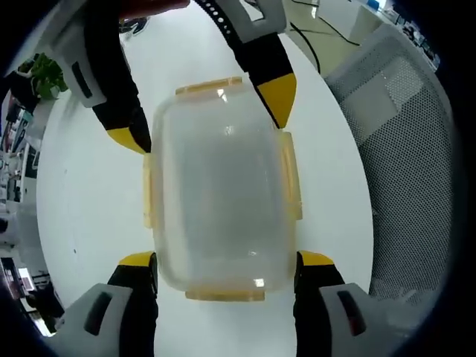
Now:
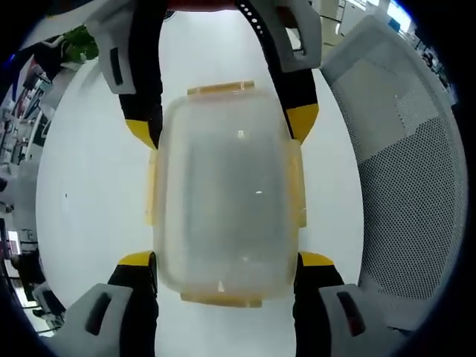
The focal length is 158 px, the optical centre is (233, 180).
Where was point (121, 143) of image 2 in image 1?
[120, 206]
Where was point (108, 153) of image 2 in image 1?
[108, 215]
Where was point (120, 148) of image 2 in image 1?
[120, 211]
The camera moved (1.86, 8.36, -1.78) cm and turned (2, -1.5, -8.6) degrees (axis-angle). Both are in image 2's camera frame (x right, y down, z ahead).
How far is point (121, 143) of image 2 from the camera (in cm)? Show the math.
In image 1: (120, 206)
Lens distortion: too large to triangulate
Estimated depth: about 21.9 cm
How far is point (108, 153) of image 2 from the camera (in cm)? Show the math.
In image 1: (108, 215)
Lens distortion: too large to triangulate
Estimated depth: about 22.1 cm
